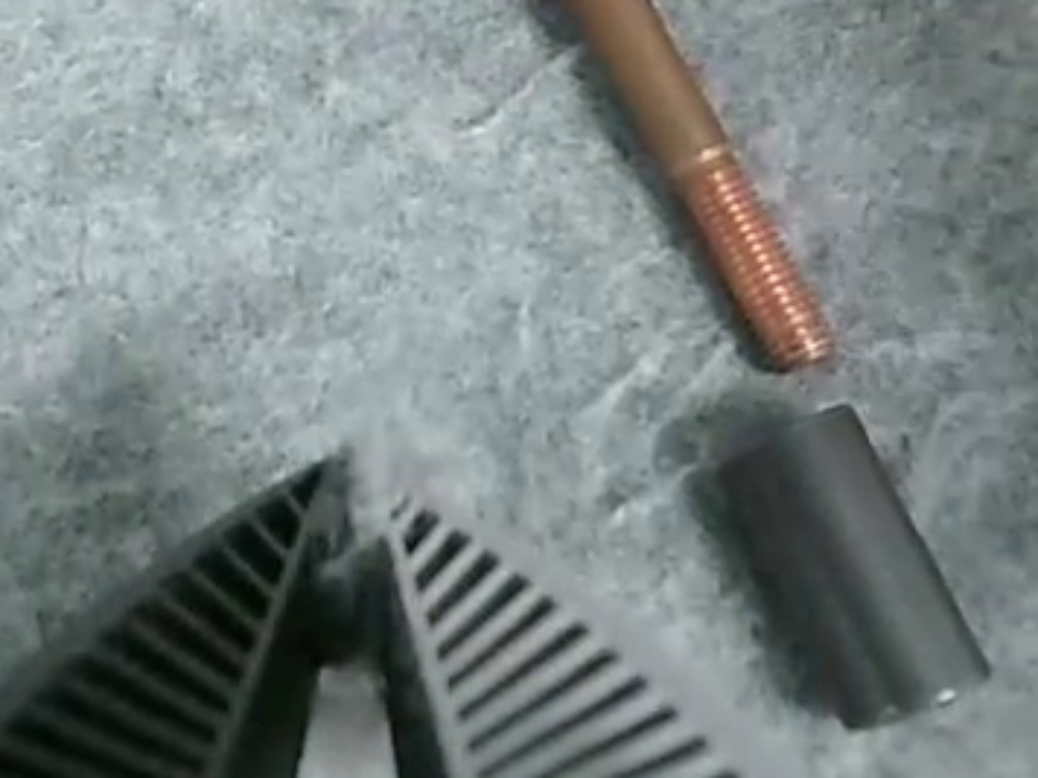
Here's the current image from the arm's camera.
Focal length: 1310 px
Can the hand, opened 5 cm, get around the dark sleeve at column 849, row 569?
Yes.

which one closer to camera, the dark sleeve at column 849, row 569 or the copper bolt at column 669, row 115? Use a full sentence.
Of the dark sleeve at column 849, row 569 and the copper bolt at column 669, row 115, nearest the camera position is the dark sleeve.

